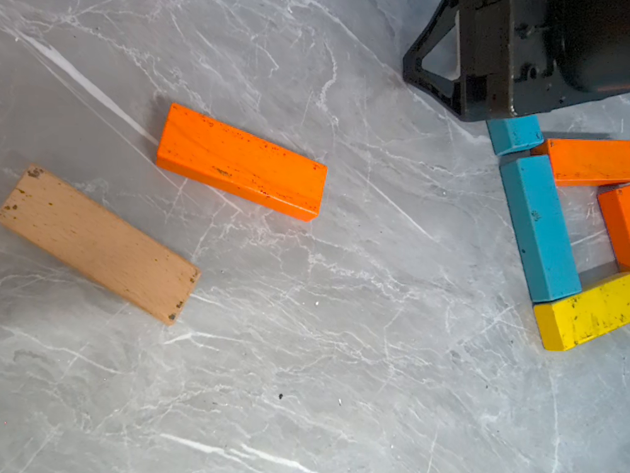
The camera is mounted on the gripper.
Hey, how wide's the orange block seen at (241, 161)? Roughly is fine. Reply in plain English.
=> Maybe 3 centimeters.
What's the as-the-crow-flies distance from the orange block seen at (241, 161) to the tan block seen at (98, 245)? Roughly is fine. Reply in plain English.
=> Just about 8 centimeters.
Could you estimate how far the tan block seen at (98, 245) is from the camera? Roughly is fine. Reply in plain English.
=> Maybe 19 centimeters.
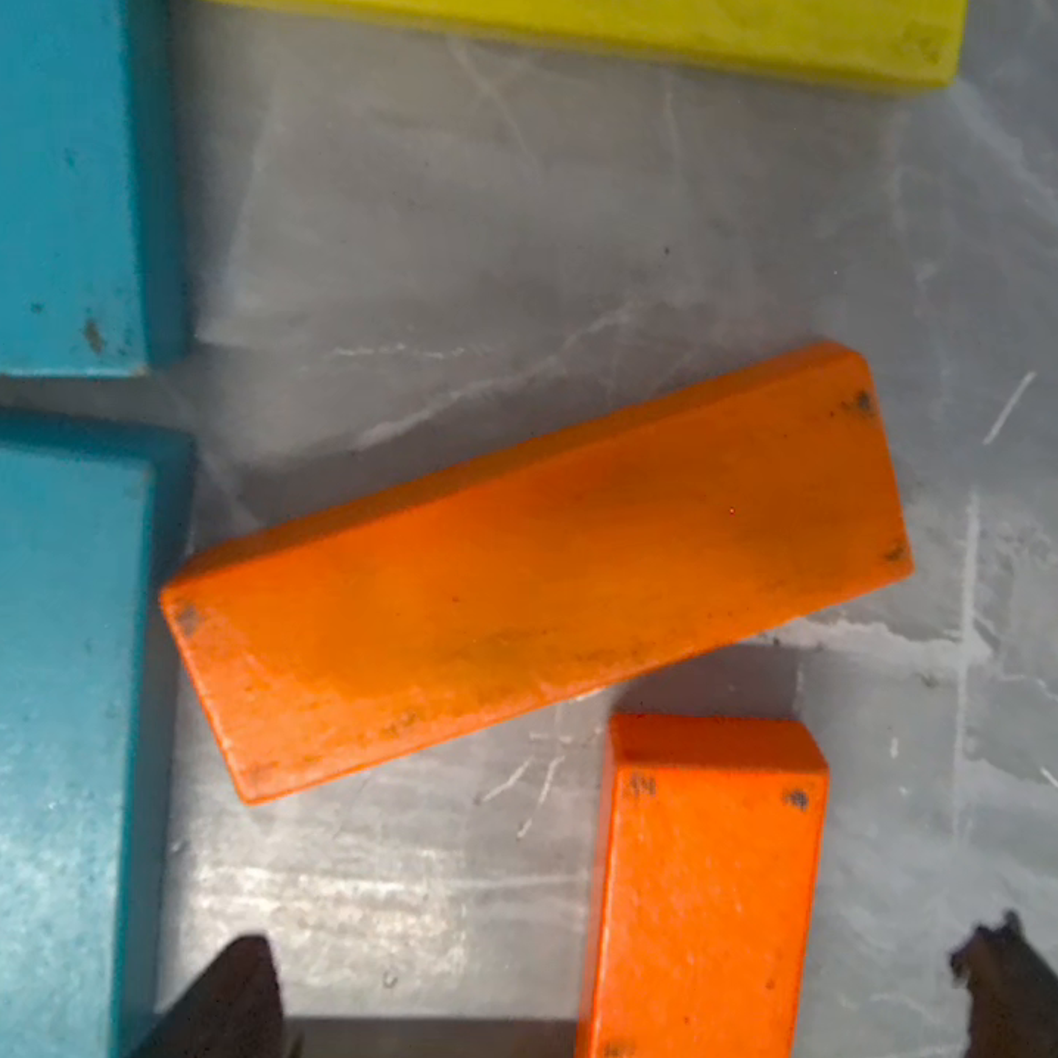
Hey, how wide's the tilted orange block seen at (545, 573)? Roughly is fine. Reply in plain English.
=> Maybe 3 centimeters.
What's the as-the-crow-flies distance from the orange side block seen at (700, 1018) to the tilted orange block seen at (545, 573)? Roughly is fine. Reply in plain English.
=> Just about 7 centimeters.
Could you estimate how far the orange side block seen at (700, 1018) is from the camera? Roughly is fine. Reply in plain English.
=> Maybe 14 centimeters.
